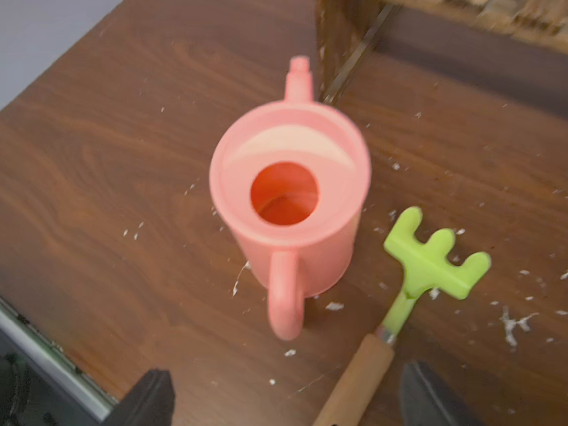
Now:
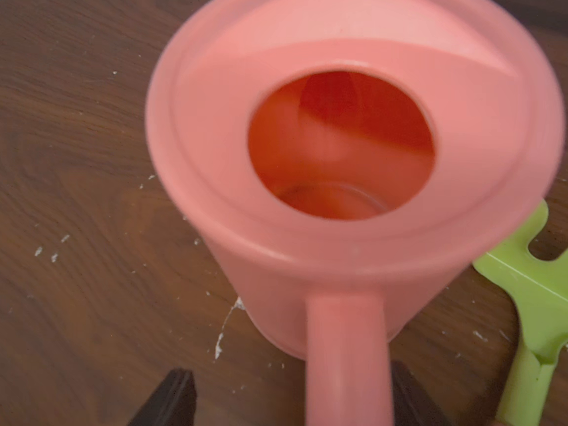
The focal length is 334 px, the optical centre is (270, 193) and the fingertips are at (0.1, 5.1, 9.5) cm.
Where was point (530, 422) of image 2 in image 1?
[396, 326]
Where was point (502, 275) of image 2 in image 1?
[400, 253]
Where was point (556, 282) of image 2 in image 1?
[427, 256]
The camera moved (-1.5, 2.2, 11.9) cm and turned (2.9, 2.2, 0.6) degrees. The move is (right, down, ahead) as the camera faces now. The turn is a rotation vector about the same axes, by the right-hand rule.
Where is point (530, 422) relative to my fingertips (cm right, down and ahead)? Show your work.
Match in image 1: (396, 326)
Lens distortion: small
Without the rotation = (396, 326) rotated by (-2.9, -2.2, -0.6) degrees = (386, 343)
Parallax in x = 386 - 530 = -144 px
Pixels from centre = 386 - 270 = 116 px
Depth = (focal length * move right - pixels from centre * move ahead) / parallax = (334 * (-1.5) - 116 * 11.9) / (-144) = (-501 - 1380.4) / (-144) = -1881.4 / (-144) = 13.1 cm
Right of the camera ≈ 10.2 cm
Down from the camera ≈ 8.4 cm
From the fingertips = (right, down, depth) - fingertips = (10.2, 8.4, 13.1) - (0.1, 5.1, 9.5) = (10.1, 3.3, 3.6) cm
If I closed now, would that point be between the fingertips? no
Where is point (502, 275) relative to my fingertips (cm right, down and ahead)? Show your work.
Match in image 1: (400, 253)
Lens distortion: small
Without the rotation = (400, 253) rotated by (-2.9, -2.2, -0.6) degrees = (387, 268)
Parallax in x = 387 - 502 = -115 px
Pixels from centre = 387 - 270 = 117 px
Depth = (focal length * move right - pixels from centre * move ahead) / parallax = (334 * (-1.5) - 117 * 11.9) / (-115) = (-501 - 1392.3) / (-115) = -1893.3 / (-115) = 16.5 cm
Right of the camera ≈ 11.5 cm
Down from the camera ≈ 3.8 cm
From the fingertips = (right, down, depth) - fingertips = (11.5, 3.8, 16.5) - (0.1, 5.1, 9.5) = (11.4, -1.3, 7.0) cm
If I closed now, would that point be between the fingertips? no
